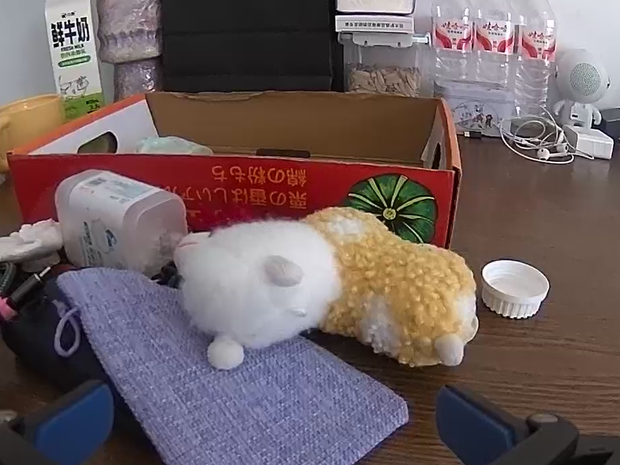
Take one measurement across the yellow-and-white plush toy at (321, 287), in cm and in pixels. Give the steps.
Real size ≈ 12.6 cm
Opposite edges: (181, 288), (475, 286)
Apparent size = √((475 - 181)² + (288 - 286)²) = 294 px
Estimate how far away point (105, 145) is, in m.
0.461
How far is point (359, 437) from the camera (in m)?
0.188
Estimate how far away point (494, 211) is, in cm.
38.9
